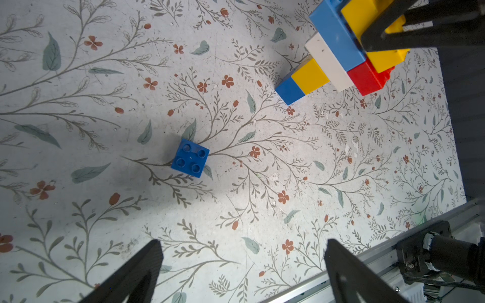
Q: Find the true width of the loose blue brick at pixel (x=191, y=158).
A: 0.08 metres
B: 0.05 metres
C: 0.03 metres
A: C
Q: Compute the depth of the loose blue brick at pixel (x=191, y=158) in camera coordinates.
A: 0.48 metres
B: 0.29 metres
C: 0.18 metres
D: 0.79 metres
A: C
